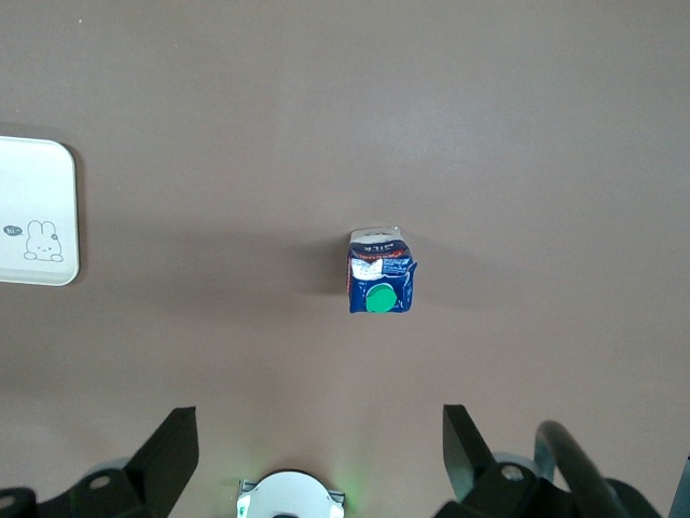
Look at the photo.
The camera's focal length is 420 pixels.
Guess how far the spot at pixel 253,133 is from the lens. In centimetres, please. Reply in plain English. The z-distance from the camera to the spot at pixel 253,133 is 61.3 centimetres.
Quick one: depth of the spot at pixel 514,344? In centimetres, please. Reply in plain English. In this image, the depth of the spot at pixel 514,344 is roughly 68.1 centimetres.
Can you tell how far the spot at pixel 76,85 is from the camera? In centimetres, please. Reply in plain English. The estimated depth of the spot at pixel 76,85 from the camera is 59.9 centimetres.
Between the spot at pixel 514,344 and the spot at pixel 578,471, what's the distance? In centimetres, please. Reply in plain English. Straight-line distance, the spot at pixel 514,344 to the spot at pixel 578,471: 46.0 centimetres.
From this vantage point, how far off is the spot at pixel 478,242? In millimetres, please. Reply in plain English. The camera is separated from the spot at pixel 478,242 by 646 millimetres.
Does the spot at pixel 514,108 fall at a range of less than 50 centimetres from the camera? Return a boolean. false
